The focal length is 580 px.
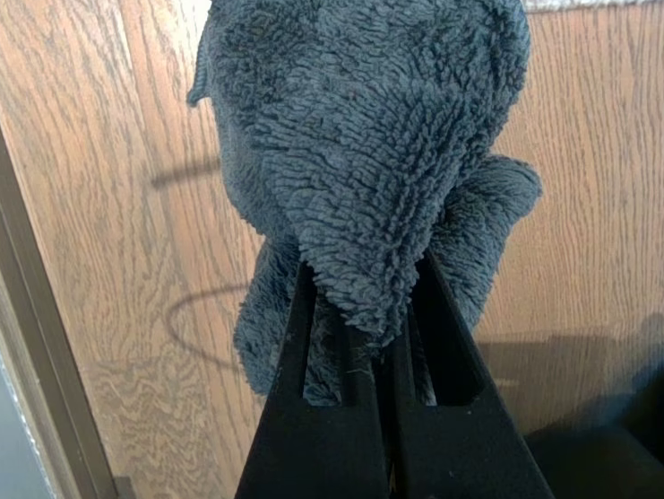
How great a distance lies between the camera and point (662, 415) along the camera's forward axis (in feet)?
1.82

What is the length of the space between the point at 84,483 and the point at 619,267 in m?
0.53

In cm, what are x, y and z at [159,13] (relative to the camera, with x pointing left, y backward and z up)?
(12.8, -43.1, 17.5)

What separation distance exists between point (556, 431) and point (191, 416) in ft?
1.20

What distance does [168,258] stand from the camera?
51.0 cm

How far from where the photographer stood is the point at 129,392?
56.6cm

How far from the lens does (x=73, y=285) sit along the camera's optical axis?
51.8 cm

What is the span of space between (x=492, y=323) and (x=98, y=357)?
0.37m

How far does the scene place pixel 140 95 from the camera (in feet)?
1.49

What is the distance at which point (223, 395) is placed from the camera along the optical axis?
1.869 ft

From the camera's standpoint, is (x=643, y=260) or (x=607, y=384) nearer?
(x=643, y=260)

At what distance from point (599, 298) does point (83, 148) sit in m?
0.46

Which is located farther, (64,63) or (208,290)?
(208,290)

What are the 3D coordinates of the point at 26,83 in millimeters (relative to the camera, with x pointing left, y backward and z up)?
(238, -448, 128)

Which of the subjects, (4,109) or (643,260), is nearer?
(4,109)

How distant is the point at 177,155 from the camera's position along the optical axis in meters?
0.47

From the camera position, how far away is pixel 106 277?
516mm
